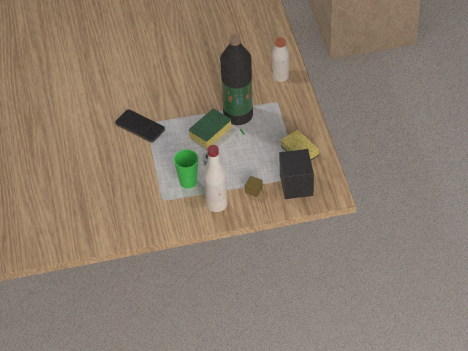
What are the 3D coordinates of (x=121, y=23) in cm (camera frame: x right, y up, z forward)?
(-35.4, 47.8, 422.1)

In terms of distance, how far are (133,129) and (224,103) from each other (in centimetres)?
27.7

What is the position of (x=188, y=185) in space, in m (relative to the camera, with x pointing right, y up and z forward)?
(-0.128, -0.028, 3.761)

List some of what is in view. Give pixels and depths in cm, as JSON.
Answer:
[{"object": "cup", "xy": [186, 167], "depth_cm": 369.3}, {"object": "box", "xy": [296, 174], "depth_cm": 366.8}]

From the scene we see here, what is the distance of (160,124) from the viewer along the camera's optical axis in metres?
3.925

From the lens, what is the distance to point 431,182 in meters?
4.924

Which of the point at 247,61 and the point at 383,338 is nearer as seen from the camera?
the point at 247,61

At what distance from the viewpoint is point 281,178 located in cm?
374.5

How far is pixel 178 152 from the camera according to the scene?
3.730 metres

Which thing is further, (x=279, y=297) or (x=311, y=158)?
(x=279, y=297)

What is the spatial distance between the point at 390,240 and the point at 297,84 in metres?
0.960

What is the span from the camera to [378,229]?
15.712ft

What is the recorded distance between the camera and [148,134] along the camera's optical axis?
12.797ft

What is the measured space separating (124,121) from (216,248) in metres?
0.956

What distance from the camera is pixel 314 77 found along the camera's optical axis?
529.2cm

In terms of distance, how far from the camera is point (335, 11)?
16.907 ft

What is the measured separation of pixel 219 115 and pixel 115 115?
0.318m
